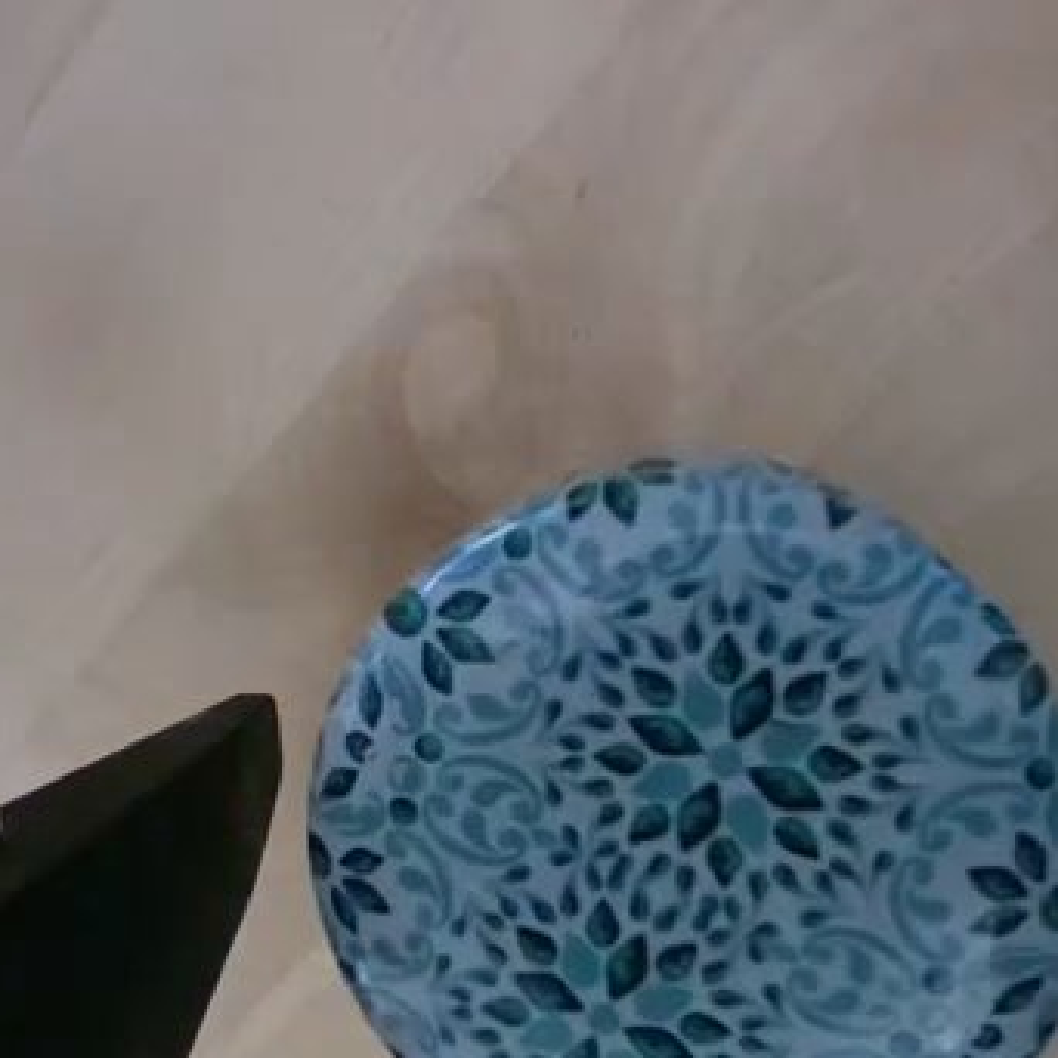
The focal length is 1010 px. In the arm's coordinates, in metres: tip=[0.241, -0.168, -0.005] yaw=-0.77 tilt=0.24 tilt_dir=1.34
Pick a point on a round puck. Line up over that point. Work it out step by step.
Round puck: at (706, 787)
Where the gripper would land: (621, 741)
Error right in the image: about 0.009 m
Error up in the image: about 0.006 m (measured in the arm's xy plane; from this camera angle, the point appears below the landing spot)
Image right, in the arm's axes = (cos(yaw), sin(yaw)) = (cos(-0.77), sin(-0.77)) = (0.718, -0.696)
Image up, in the arm's axes = (-sin(yaw), cos(yaw)) = (0.696, 0.718)
Move = error right * image right + error up * image up = 0.009 * (0.718, -0.696) + 0.006 * (0.696, 0.718) = (0.011, -0.002) m
New position = tip + move = (0.241, -0.168) + (0.011, -0.002) = (0.252, -0.170) m
Distance to move = sqrt(0.011^2 + (-0.002)^2) = 0.011 m
Lined up already (within 0.02 m)? 0.011 < 0.02, so yes
